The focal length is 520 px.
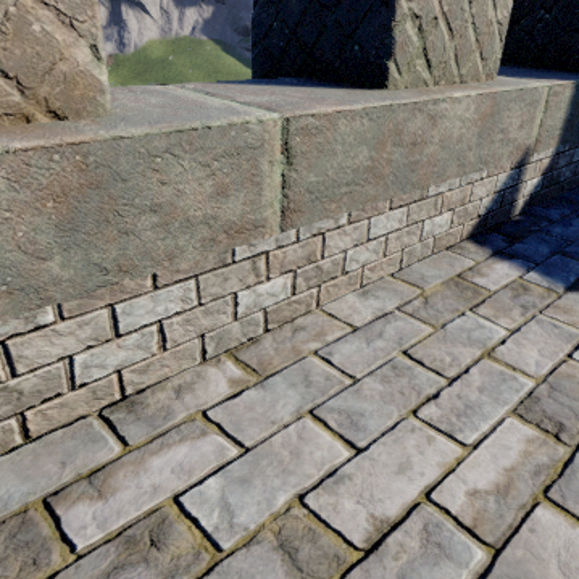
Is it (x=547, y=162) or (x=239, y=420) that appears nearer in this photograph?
(x=239, y=420)

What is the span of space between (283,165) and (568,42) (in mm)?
4086

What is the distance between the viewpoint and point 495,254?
362 cm

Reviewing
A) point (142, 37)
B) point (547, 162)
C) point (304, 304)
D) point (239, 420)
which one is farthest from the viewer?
point (142, 37)

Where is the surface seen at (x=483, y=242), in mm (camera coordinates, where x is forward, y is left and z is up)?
(3757, -1439, 348)

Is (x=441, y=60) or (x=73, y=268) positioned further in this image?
(x=441, y=60)

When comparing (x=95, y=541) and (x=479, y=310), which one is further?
(x=479, y=310)

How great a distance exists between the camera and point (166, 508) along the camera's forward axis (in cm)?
171

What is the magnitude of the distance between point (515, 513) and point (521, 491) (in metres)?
0.11

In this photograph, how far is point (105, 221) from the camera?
1.80m

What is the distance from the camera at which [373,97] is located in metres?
2.70

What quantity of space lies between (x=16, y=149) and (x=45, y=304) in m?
0.51

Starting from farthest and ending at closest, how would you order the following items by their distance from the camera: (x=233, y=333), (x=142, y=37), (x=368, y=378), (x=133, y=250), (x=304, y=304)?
(x=142, y=37) → (x=304, y=304) → (x=233, y=333) → (x=368, y=378) → (x=133, y=250)

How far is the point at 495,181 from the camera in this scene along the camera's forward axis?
12.4 ft

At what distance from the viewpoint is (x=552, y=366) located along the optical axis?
247cm

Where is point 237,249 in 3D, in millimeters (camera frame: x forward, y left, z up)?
(2271, 221, 177)

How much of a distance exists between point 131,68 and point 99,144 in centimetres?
8510

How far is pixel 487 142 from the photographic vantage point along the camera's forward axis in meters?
3.45

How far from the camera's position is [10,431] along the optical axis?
1865 millimetres

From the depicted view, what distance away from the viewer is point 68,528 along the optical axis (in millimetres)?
1631

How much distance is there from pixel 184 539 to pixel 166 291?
0.92 meters

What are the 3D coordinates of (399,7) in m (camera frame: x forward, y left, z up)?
(2.78, -0.60, 1.53)

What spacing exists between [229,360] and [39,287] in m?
0.93
